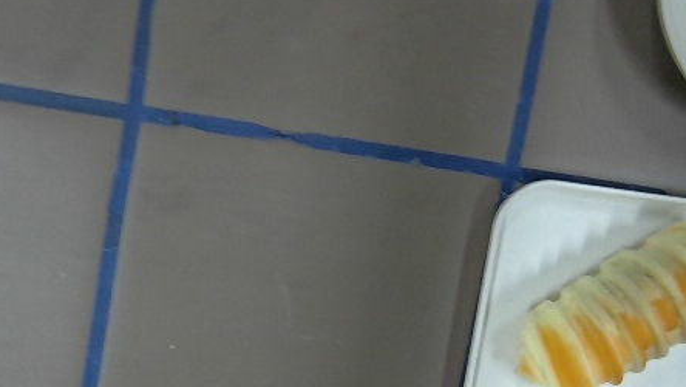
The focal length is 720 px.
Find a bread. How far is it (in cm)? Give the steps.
Pixel: (652, 296)
Edges: (605, 262), (661, 356)
Span in the image = sqrt((661 - 605)^2 + (356 - 262)^2) = 109 px
Real span: about 6.3 cm
Depth = focal length * real span / span in the image = 720 * 6.3 / 109 = 41.6 cm
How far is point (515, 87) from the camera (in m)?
0.441
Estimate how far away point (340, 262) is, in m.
0.446
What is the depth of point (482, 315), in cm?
45.1
